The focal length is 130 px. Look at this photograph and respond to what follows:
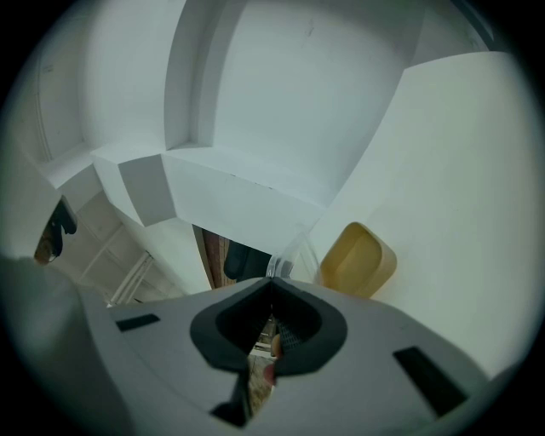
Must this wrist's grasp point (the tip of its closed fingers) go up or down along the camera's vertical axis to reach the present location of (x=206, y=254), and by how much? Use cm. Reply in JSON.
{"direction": "down", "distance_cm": 34.5}

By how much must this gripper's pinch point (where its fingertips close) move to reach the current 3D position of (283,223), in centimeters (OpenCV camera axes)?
(5.8, -2.4, 40.8)

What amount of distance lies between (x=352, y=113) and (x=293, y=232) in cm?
52.0

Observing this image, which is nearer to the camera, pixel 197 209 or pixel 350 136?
pixel 350 136

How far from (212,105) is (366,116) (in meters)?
0.612

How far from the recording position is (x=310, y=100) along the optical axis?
35.6 centimetres

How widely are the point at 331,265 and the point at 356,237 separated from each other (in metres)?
0.080

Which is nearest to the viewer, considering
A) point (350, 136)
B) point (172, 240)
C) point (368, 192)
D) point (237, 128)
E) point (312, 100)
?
point (368, 192)

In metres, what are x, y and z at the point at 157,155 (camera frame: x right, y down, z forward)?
(-0.482, -0.259, 0.412)

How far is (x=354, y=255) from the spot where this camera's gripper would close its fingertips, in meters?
0.204

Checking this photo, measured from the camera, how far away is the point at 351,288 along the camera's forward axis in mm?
197

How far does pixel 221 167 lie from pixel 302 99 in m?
0.384

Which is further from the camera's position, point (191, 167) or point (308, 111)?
point (191, 167)

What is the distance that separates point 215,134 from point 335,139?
51.3cm

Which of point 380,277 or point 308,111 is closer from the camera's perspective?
point 380,277

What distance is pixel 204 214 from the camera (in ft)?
1.940

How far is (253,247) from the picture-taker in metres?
0.677

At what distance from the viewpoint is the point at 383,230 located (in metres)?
0.175

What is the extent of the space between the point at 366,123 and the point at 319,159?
23.4 cm

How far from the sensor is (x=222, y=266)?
4.624ft

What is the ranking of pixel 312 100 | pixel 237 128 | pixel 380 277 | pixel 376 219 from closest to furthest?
pixel 380 277
pixel 376 219
pixel 312 100
pixel 237 128

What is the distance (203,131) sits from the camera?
1.644 feet

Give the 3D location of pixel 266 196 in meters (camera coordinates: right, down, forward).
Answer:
(-0.018, -0.071, 0.449)

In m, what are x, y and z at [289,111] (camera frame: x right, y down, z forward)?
(0.069, -0.386, 0.398)

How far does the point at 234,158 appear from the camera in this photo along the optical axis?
0.503 m

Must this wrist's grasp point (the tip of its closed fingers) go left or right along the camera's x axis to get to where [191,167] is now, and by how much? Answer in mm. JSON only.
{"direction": "left", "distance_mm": 302}

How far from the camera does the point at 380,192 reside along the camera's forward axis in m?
0.206
